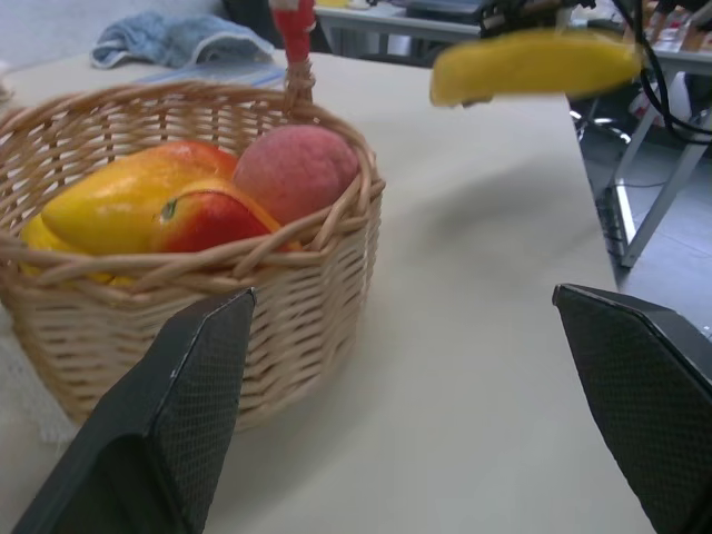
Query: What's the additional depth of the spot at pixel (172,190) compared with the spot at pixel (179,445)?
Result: From the camera, the spot at pixel (172,190) is more distant than the spot at pixel (179,445) by 0.141 m.
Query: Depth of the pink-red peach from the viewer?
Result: The camera's distance to the pink-red peach comes out to 0.213 m.
